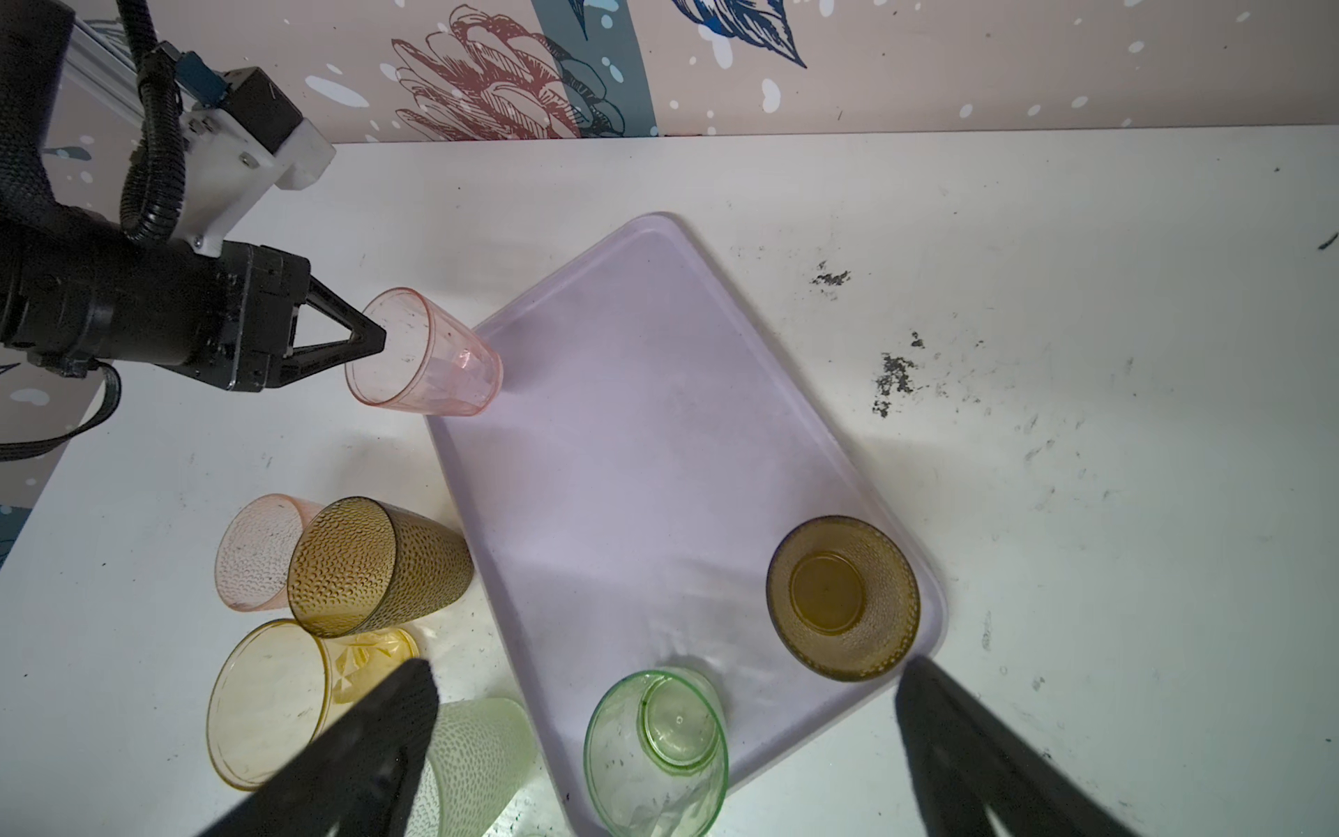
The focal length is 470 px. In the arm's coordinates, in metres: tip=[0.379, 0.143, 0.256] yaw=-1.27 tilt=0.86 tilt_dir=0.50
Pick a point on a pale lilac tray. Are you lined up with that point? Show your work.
Pale lilac tray: pixel (648, 455)
Where the gripper would land if lowered vertically: (748, 628)
Gap right in the picture ≈ -0.067 m
Gap up in the picture ≈ 0.116 m
Picture right, in the arm's axes = (cos(yaw), sin(yaw)) = (cos(-1.27), sin(-1.27)) = (0.296, -0.955)
Picture up, in the arm's axes = (-sin(yaw), cos(yaw)) = (0.955, 0.296)
Move = gap right × picture right + gap up × picture up = -0.067 × (0.296, -0.955) + 0.116 × (0.955, 0.296) = (0.091, 0.098) m
Goal = tip + move = (0.379, 0.143) + (0.091, 0.098) = (0.470, 0.241) m
Length of the move = √(0.091² + 0.098²) = 0.134 m
Lined up (within 0.02 m)? 0.134 ≥ 0.02, so no
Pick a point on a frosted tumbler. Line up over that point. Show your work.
Frosted tumbler: pixel (267, 527)
Where the gripper would land if lowered vertically: (748, 628)
Gap right in the picture ≈ -0.347 m
Gap up in the picture ≈ 0.068 m
Picture right, in the arm's axes = (cos(yaw), sin(yaw)) = (cos(-1.27), sin(-1.27)) = (0.296, -0.955)
Picture up, in the arm's axes = (-sin(yaw), cos(yaw)) = (0.955, 0.296)
Move = gap right × picture right + gap up × picture up = -0.347 × (0.296, -0.955) + 0.068 × (0.955, 0.296) = (-0.038, 0.352) m
Goal = tip + move = (0.379, 0.143) + (-0.038, 0.352) = (0.341, 0.495) m
Length of the move = √((-0.038)² + 0.352²) = 0.354 m
Lined up to begin with (within 0.02 m)? 0.354 ≥ 0.02, so no
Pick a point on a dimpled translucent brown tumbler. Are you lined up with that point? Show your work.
Dimpled translucent brown tumbler: pixel (341, 570)
Where the gripper would land if lowered vertically: (748, 628)
Gap right in the picture ≈ -0.263 m
Gap up in the picture ≈ 0.037 m
Picture right, in the arm's axes = (cos(yaw), sin(yaw)) = (cos(-1.27), sin(-1.27)) = (0.296, -0.955)
Picture up, in the arm's axes = (-sin(yaw), cos(yaw)) = (0.955, 0.296)
Move = gap right × picture right + gap up × picture up = -0.263 × (0.296, -0.955) + 0.037 × (0.955, 0.296) = (-0.043, 0.262) m
Goal = tip + move = (0.379, 0.143) + (-0.043, 0.262) = (0.336, 0.405) m
Length of the move = √((-0.043)² + 0.262²) = 0.266 m
Lined up (within 0.02 m)? 0.266 ≥ 0.02, so no
